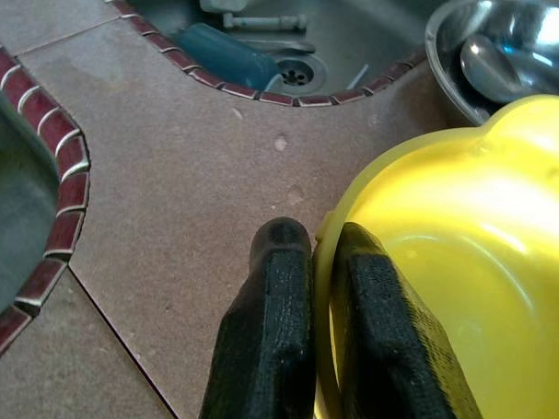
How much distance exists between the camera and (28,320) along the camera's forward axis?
0.134 meters

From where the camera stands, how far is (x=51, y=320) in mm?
135

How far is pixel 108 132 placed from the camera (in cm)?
17.6

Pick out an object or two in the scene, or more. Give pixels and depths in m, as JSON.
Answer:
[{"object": "yellow bowl", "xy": [468, 261], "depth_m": 0.145}, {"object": "spoon", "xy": [483, 65], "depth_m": 0.219}, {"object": "steel bowl", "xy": [506, 32], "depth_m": 0.234}]

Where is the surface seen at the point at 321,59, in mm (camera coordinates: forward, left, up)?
(479, -55, 197)

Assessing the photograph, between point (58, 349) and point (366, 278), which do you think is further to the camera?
point (58, 349)

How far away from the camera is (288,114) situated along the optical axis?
0.641 feet

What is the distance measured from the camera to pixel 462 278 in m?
0.143

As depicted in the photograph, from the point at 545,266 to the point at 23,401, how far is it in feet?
0.627

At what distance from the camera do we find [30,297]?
0.138 m

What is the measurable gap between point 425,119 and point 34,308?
20.4 cm

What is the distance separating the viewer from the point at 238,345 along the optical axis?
0.059 meters

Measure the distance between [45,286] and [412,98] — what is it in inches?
7.98

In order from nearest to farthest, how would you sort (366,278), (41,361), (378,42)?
(366,278) → (41,361) → (378,42)

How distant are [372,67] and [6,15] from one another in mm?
392

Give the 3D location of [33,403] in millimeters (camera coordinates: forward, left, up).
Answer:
(123, 80, -63)

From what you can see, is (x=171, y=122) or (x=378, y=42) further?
(x=378, y=42)

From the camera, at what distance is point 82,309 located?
0.137 meters
